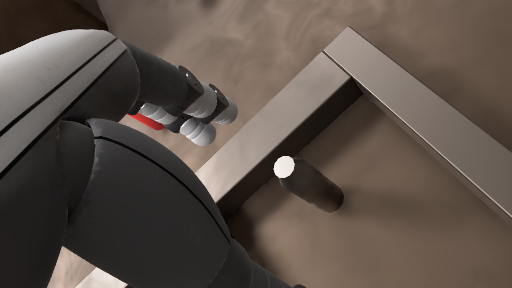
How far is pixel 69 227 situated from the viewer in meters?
0.080

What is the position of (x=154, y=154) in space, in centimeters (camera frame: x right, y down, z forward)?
(-2.2, 0.2, 8.8)

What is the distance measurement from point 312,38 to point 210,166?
187 millimetres

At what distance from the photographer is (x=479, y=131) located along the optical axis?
301 millimetres

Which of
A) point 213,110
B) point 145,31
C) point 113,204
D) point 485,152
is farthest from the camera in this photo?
point 145,31

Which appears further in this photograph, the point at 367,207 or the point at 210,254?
the point at 367,207

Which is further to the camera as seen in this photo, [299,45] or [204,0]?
[204,0]

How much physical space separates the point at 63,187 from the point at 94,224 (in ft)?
0.034

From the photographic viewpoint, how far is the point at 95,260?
0.086 m

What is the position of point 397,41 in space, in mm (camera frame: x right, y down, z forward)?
(141, -102, 406)

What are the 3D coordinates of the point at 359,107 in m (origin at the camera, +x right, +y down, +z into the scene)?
(0.102, -0.036, 0.401)

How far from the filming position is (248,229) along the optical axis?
41.7cm

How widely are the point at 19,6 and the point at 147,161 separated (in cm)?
67.1

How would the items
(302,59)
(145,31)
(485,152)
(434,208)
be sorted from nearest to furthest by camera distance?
(485,152)
(434,208)
(302,59)
(145,31)

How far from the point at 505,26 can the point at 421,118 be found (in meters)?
0.120

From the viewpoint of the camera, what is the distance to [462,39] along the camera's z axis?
1.217ft

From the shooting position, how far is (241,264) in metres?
0.103

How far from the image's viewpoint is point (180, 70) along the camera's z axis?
16.8 cm

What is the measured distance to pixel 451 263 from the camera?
1.016 feet

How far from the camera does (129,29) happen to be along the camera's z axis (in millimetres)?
688

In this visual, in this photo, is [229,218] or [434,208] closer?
[434,208]

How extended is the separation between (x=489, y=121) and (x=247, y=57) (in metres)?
0.283

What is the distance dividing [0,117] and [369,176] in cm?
33.7
